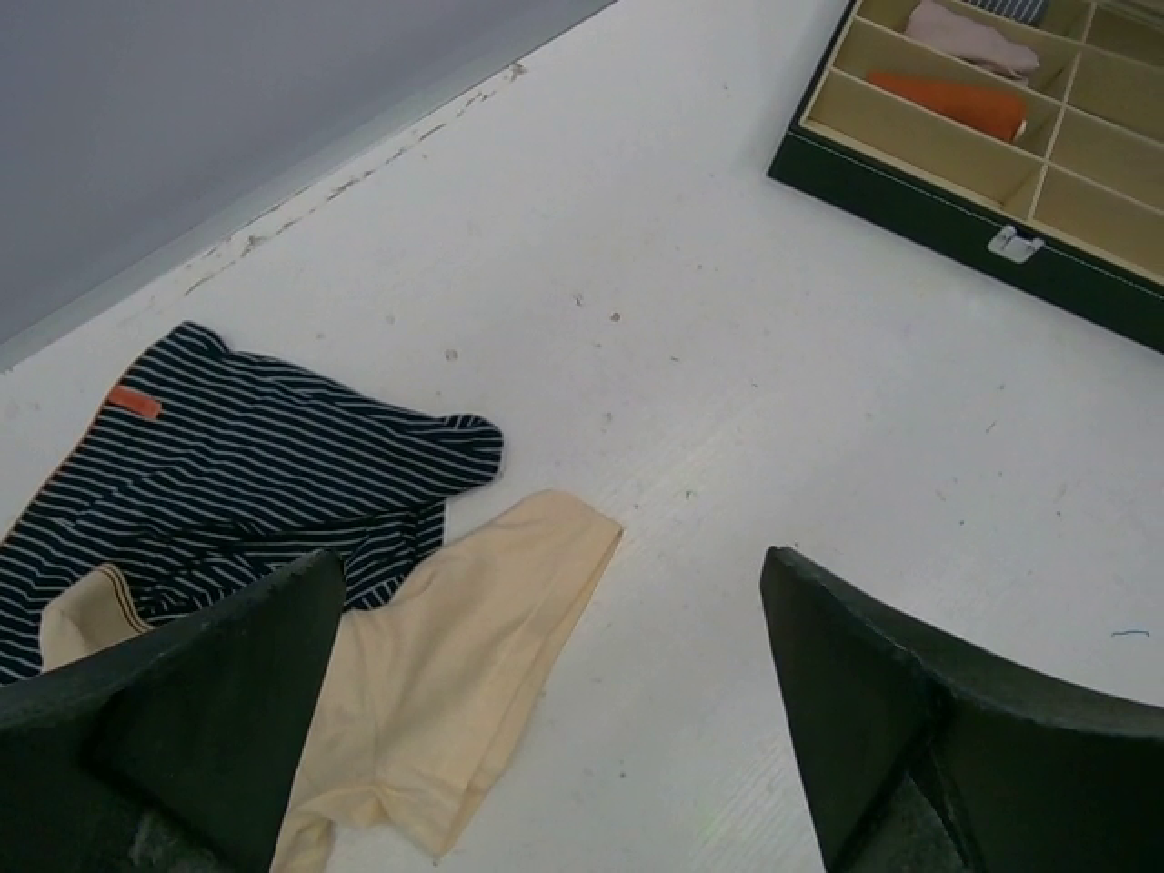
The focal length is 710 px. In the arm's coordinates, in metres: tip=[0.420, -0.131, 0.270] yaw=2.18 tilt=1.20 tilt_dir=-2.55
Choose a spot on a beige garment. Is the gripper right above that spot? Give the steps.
Beige garment: at (439, 673)
Spot straight below the gripper: (548, 652)
Gap right in the image ≈ -0.054 m
Gap up in the image ≈ -0.013 m
Image right, in the arm's axes = (cos(yaw), sin(yaw)) = (cos(2.18), sin(2.18)) = (-0.572, 0.820)
Image up, in the arm's axes = (-sin(yaw), cos(yaw)) = (-0.820, -0.572)
Move = gap right × image right + gap up × image up = -0.054 × (-0.572, 0.820) + (-0.013) × (-0.820, -0.572) = (0.042, -0.037) m
Target = tip + move = (0.420, -0.131) + (0.042, -0.037) = (0.462, -0.168) m
Length of the move = √(0.042² + (-0.037)²) = 0.056 m
Lined up (within 0.02 m)? 0.056 ≥ 0.02, so no
